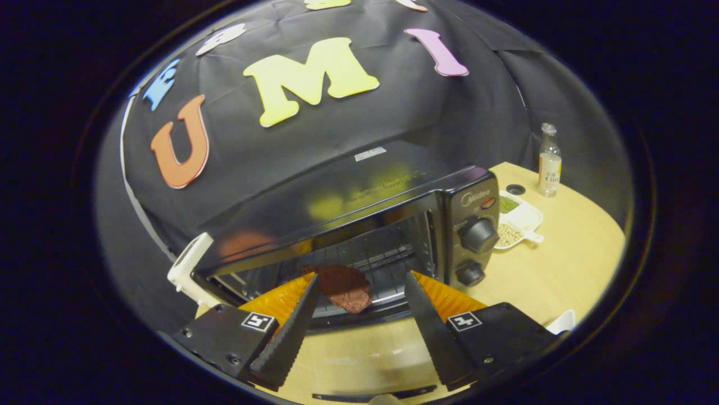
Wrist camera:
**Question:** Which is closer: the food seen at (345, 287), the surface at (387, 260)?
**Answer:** the food seen at (345, 287)

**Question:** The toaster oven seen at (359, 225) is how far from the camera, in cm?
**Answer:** 11.0 cm

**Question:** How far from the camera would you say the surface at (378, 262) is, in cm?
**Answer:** 25.6 cm

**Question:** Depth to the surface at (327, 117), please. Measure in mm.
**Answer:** 426 mm

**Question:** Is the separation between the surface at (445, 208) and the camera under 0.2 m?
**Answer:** yes

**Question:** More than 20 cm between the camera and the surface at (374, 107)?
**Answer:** yes

